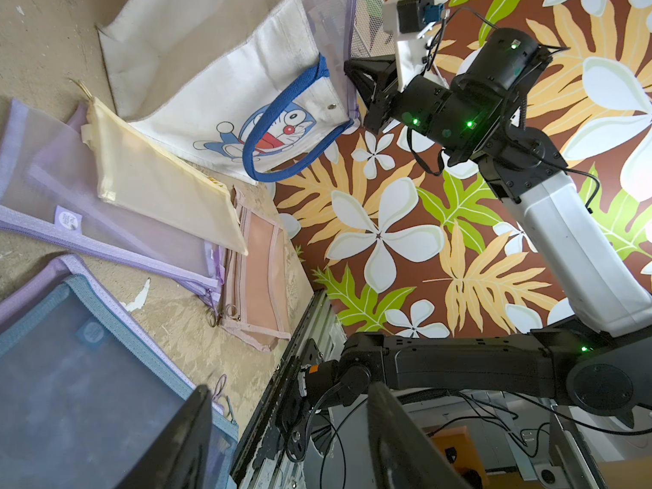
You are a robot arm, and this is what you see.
So how far is the spot at pixel (261, 423) from the spot at pixel (145, 15)?
a: 19.4 in b: 86.3 in c: 40.9 in

a: 19.4 in

Depth reading at the spot at pixel (479, 25)?
a: 22.9 in b: 64.7 in c: 38.5 in

a: 22.9 in

Which object, the spot at pixel (482, 38) or the spot at pixel (238, 307), has more distance to the camera?
a: the spot at pixel (238, 307) b: the spot at pixel (482, 38)

b: the spot at pixel (482, 38)

